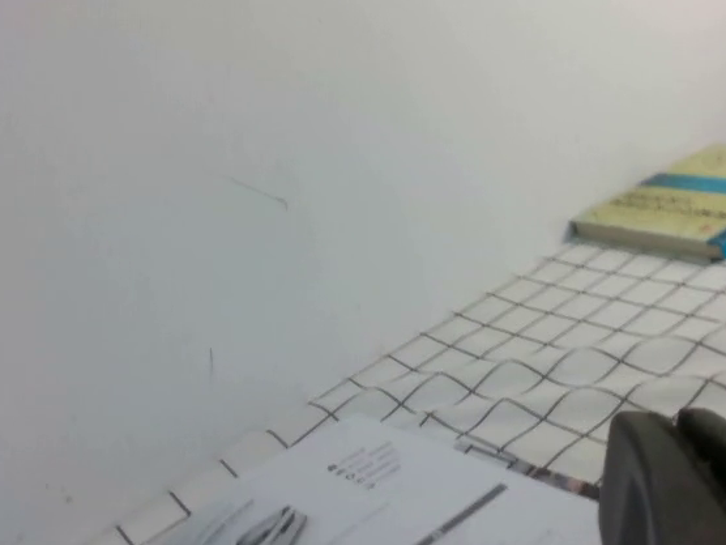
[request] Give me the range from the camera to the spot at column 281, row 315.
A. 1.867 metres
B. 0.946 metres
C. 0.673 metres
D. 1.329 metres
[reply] C. 0.673 metres
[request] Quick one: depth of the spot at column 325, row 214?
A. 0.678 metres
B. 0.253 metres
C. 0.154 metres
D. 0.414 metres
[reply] A. 0.678 metres
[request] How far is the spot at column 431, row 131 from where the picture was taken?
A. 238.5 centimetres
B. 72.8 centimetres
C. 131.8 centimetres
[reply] B. 72.8 centimetres
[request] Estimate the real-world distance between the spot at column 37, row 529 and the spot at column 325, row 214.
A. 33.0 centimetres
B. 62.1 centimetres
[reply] A. 33.0 centimetres
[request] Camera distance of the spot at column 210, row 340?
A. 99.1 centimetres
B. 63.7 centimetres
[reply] B. 63.7 centimetres
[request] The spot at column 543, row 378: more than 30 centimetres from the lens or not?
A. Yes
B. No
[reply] A. Yes
